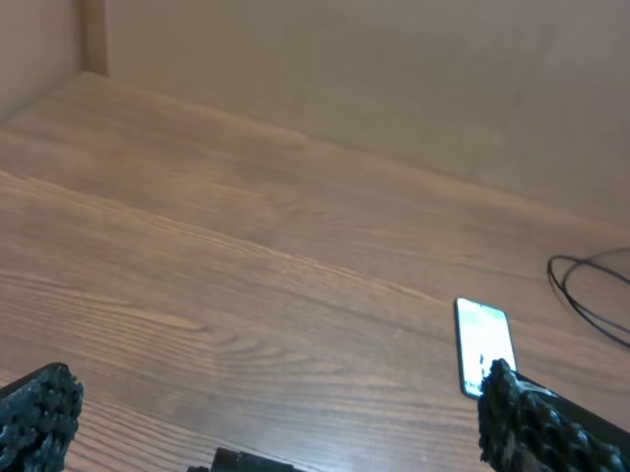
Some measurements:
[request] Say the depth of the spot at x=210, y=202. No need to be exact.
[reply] 674 millimetres.
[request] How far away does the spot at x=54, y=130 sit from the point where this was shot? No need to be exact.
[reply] 712 millimetres.
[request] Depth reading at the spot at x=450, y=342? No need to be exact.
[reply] 585 millimetres.
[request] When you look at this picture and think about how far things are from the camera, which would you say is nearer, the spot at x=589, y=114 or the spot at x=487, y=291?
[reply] The spot at x=487, y=291.
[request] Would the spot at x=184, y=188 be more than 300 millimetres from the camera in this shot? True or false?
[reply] True.
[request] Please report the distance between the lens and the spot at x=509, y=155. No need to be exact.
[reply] 897 millimetres.
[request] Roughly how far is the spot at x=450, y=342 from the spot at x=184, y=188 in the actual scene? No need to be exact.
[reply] 463 millimetres.
